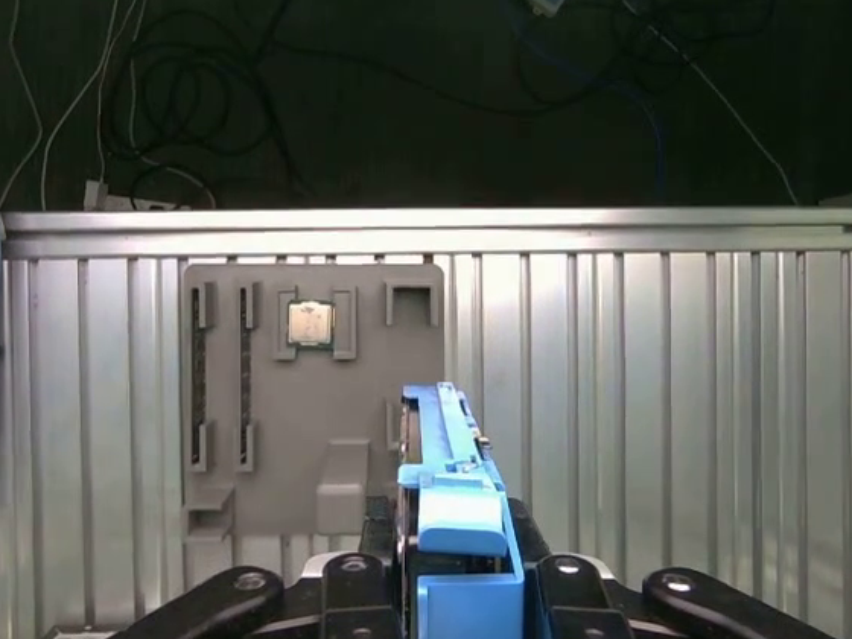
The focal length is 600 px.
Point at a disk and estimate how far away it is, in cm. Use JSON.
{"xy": [445, 490], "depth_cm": 13.3}
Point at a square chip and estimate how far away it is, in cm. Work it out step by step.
Pixel: (308, 324)
Edge pixels: (288, 322), (332, 325)
Apparent span = √((332 − 288)² + (325 − 322)²) = 44 px
True span ≈ 3.4 cm
Distance from the camera = focal length × true span ÷ apparent span = 600 × 3.4 ÷ 44 = 46.4 cm
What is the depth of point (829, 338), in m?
0.511
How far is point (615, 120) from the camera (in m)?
1.345
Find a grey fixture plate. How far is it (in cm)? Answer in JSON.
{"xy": [314, 391], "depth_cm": 47.9}
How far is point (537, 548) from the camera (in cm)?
12.5
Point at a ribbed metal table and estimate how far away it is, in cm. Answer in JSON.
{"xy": [653, 420], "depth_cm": 50.2}
